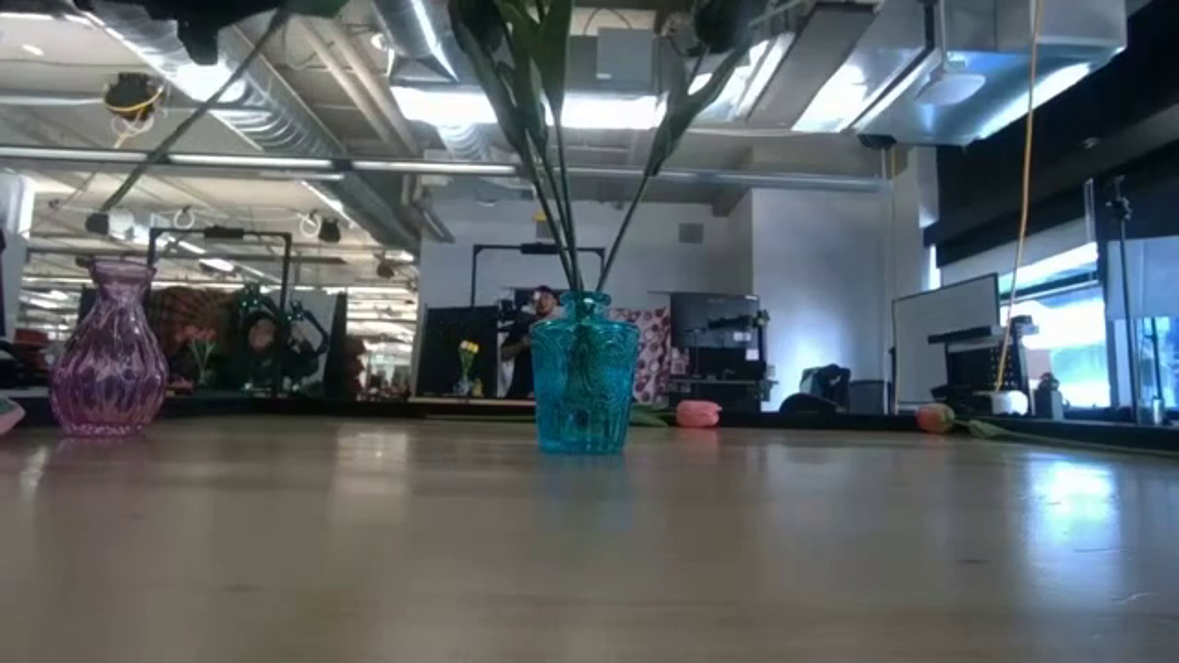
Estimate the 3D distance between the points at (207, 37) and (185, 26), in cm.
3.3
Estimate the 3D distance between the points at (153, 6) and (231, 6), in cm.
4.8
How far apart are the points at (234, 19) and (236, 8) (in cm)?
1.3
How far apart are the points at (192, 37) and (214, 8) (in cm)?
6.4
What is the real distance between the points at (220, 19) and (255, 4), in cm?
2.8
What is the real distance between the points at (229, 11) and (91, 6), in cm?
8.6
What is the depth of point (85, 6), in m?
0.413
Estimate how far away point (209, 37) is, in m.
0.496
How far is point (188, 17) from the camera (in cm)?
44.4
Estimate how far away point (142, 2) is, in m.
0.412
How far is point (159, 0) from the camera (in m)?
0.412
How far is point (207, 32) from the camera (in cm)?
49.4
